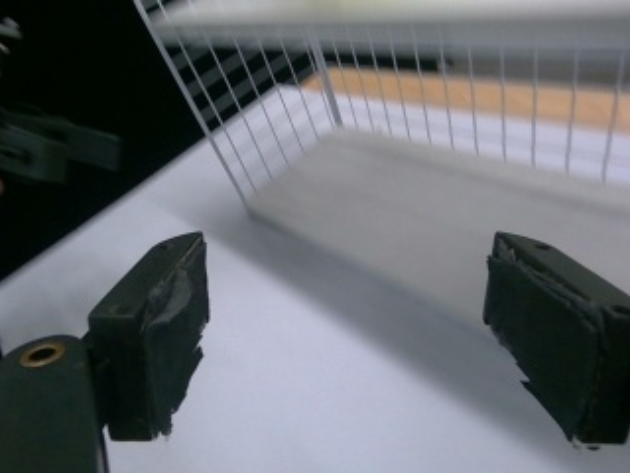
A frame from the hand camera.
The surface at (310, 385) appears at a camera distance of 11.5 inches.
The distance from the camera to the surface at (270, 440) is 10.8 inches.
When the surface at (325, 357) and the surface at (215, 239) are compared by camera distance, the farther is the surface at (215, 239).
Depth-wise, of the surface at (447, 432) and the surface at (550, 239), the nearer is the surface at (447, 432).
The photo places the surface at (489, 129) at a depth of 16.7 inches.
